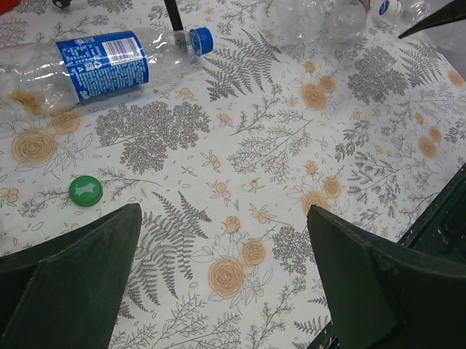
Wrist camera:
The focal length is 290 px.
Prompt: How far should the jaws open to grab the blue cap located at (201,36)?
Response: 2.7 cm.

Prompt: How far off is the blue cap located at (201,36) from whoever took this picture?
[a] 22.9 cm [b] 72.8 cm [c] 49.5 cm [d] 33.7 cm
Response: d

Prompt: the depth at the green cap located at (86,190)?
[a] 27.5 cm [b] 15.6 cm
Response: a

